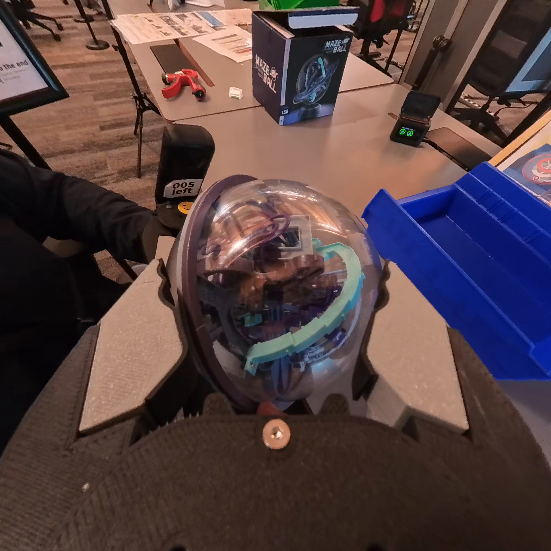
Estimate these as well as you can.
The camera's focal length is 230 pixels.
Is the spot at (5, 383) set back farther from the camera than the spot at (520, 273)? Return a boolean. false
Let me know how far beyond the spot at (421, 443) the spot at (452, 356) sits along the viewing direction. about 20 millimetres
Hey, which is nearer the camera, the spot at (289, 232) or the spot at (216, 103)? the spot at (289, 232)
